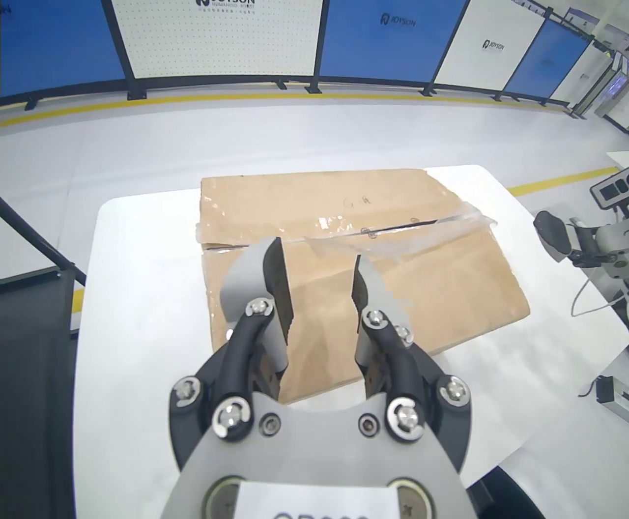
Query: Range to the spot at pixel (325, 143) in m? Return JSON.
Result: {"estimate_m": 1.73}
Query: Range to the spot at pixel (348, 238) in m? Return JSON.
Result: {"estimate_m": 0.23}
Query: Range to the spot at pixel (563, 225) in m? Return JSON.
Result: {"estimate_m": 0.24}
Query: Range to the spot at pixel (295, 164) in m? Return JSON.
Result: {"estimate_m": 1.55}
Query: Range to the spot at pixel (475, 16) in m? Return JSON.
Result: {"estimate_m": 2.07}
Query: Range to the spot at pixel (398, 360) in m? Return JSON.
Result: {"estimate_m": 0.07}
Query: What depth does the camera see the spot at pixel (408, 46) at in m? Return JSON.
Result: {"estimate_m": 2.14}
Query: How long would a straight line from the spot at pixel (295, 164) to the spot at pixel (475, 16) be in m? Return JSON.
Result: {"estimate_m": 2.51}
